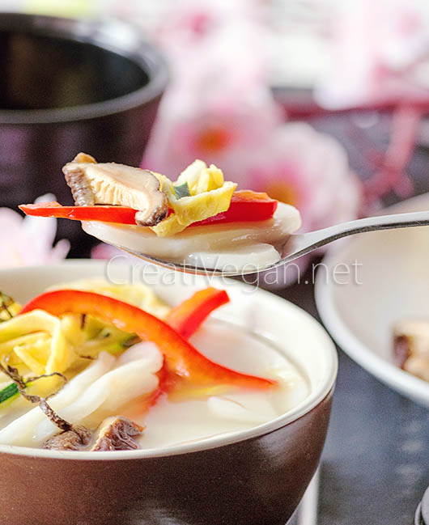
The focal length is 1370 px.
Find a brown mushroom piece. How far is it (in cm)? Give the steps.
Location: (116, 188)
Endpoints: (62, 168), (167, 206)
Size in the image = √((167 - 62)² + (206 - 168)²) = 112 px
Real size ≈ 3.1 cm
Depth = focal length · real size / size in the image = 1370 · 3.1 / 112 = 37.9 cm
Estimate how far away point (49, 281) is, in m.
0.449
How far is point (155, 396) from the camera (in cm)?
40.1
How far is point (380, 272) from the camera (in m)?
0.550
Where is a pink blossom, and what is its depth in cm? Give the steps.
Location: (306, 184)
Endpoints: (298, 278), (304, 124)
Size in the image = √((304 - 298)² + (278 - 124)²) = 154 px
Real size ≈ 6.4 cm
Depth = focal length · real size / size in the image = 1370 · 6.4 / 154 = 56.9 cm
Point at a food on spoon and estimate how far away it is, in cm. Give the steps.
Location: (175, 213)
Endpoints: (19, 206), (294, 230)
Size in the image = √((294 - 19)² + (230 - 206)²) = 276 px
Real size ≈ 7.8 cm
Depth = focal length · real size / size in the image = 1370 · 7.8 / 276 = 38.7 cm
